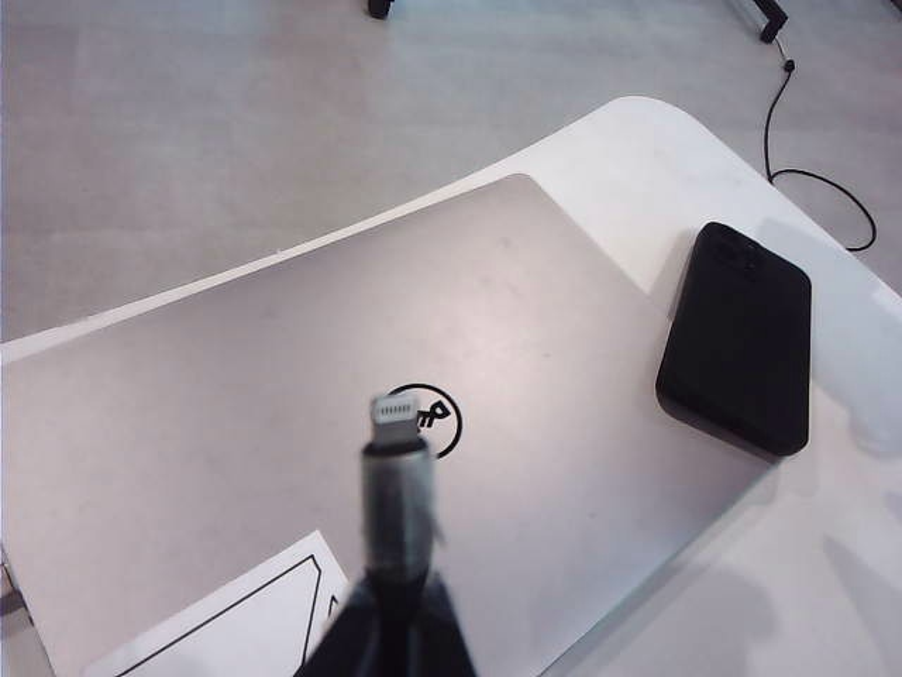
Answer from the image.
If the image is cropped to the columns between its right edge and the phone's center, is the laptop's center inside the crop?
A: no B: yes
A
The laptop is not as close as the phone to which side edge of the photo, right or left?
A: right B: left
A
